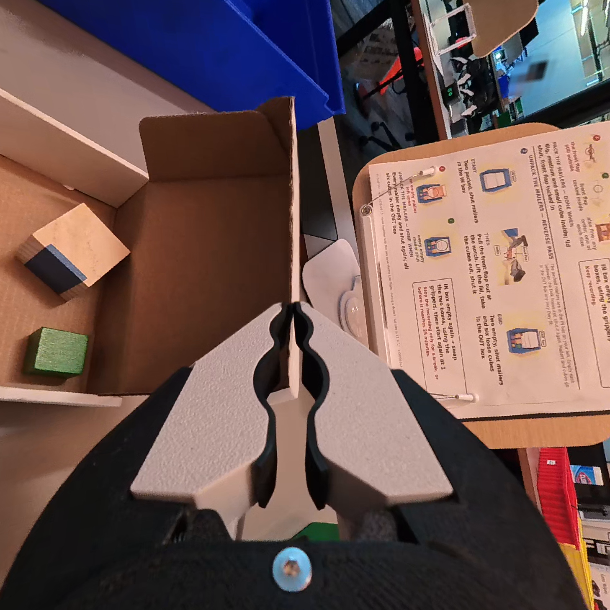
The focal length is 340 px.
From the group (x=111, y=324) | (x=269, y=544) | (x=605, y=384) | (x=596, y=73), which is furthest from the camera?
(x=596, y=73)

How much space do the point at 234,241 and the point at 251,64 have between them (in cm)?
21.8

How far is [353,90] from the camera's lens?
2.761 m

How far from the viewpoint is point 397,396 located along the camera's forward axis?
8.5 cm

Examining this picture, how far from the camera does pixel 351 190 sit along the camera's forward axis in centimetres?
235.5

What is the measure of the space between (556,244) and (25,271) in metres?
0.461

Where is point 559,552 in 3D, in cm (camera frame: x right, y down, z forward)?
(4.2, 4.1, 5.4)

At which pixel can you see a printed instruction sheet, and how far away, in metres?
(541, 263), 0.363 metres

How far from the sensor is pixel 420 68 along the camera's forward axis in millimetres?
1696

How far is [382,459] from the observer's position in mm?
68

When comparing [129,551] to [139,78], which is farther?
[139,78]

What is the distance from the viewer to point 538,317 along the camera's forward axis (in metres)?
0.354

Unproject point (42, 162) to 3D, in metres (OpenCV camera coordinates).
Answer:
(-0.167, -0.088, 0.215)

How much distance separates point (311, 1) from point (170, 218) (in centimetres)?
38.5

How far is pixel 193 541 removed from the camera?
0.052 m

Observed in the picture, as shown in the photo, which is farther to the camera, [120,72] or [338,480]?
[120,72]

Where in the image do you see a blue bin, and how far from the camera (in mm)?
(172,16), 276 mm

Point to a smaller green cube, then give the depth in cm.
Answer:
(57, 351), 19.1 cm

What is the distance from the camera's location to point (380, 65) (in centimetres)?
252.3

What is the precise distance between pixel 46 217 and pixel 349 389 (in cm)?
23.8
